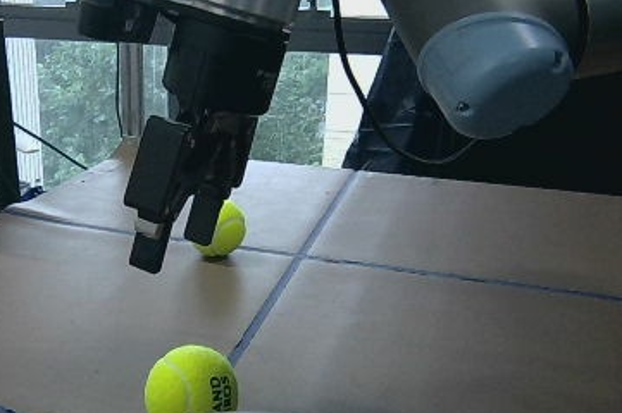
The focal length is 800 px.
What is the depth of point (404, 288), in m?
0.846
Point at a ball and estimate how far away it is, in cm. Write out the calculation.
Pixel: (192, 381)
Edges: (146, 387), (233, 374)
Apparent span = sqrt((233 - 146)**2 + (387 - 374)**2) = 88 px
Physical span ~ 6.2 cm
Distance = focal length * physical span / apparent span = 800 * 6.2 / 88 = 56.4 cm
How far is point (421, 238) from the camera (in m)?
0.989
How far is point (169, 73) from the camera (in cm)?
47.2
